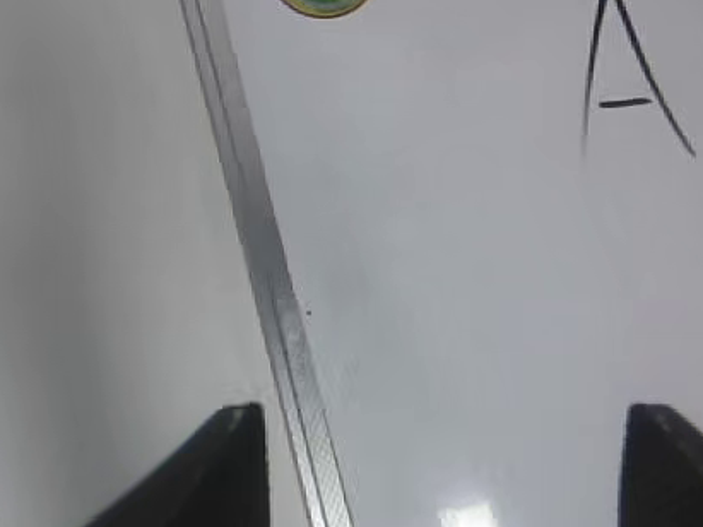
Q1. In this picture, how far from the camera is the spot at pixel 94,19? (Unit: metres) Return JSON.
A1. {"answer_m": 0.406}

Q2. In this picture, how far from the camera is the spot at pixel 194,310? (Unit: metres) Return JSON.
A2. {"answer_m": 0.398}

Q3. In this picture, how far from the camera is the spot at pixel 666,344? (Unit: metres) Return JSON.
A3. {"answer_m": 0.404}

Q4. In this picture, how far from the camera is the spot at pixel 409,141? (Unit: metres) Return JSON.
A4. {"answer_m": 0.406}

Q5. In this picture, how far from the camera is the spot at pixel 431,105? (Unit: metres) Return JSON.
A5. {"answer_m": 0.408}

